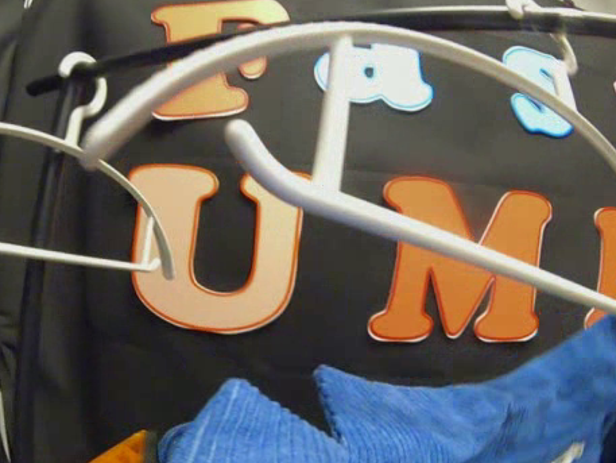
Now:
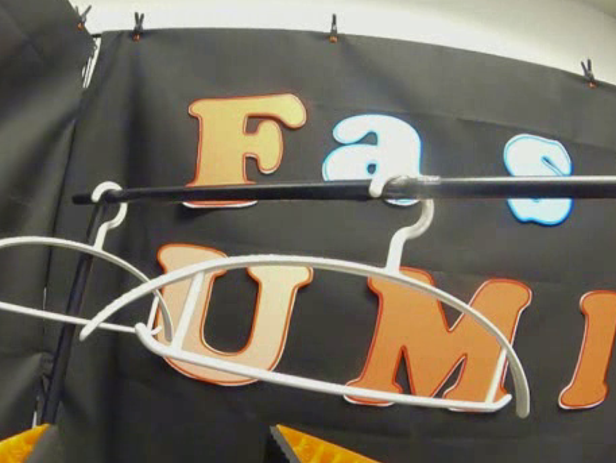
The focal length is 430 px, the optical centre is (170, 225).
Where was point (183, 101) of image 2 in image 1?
[144, 12]
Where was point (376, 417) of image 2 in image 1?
[408, 356]
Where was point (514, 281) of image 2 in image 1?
[533, 193]
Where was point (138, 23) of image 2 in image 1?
out of view
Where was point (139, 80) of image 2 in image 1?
out of view
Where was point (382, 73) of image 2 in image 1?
out of view
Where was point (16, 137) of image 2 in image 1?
out of view
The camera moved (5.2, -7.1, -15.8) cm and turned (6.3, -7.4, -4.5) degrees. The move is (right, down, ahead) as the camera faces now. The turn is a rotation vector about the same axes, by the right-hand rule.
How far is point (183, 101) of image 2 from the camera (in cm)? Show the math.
In image 1: (144, 12)
Lens distortion: too large to triangulate
Depth ≈ 98.3 cm
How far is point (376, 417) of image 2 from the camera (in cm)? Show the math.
In image 1: (408, 356)
Lens distortion: too large to triangulate
Depth ≈ 68.4 cm
